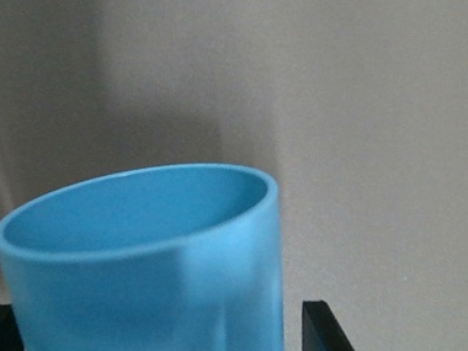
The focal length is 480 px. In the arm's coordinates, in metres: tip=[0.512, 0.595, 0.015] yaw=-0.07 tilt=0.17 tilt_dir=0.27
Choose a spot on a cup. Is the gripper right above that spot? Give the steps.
Cup: at (149, 317)
Going straight down, the gripper lands at: (163, 313)
Gap right in the picture ≈ -0.008 m
Gap up in the picture ≈ 0.022 m
Picture right, in the arm's axes = (cos(yaw), sin(yaw)) = (cos(-0.07), sin(-0.07)) = (0.998, -0.070)
Picture up, in the arm's axes = (-sin(yaw), cos(yaw)) = (0.070, 0.998)
Move = gap right · picture right + gap up · picture up = -0.008 · (0.998, -0.070) + 0.022 · (0.070, 0.998) = (-0.006, 0.023) m
New position = tip + move = (0.512, 0.595) + (-0.006, 0.023) = (0.506, 0.618) m
Distance to move = √((-0.006)² + 0.023²) = 0.024 m
Lined up (within 0.02 m)? 0.024 ≥ 0.02, so no
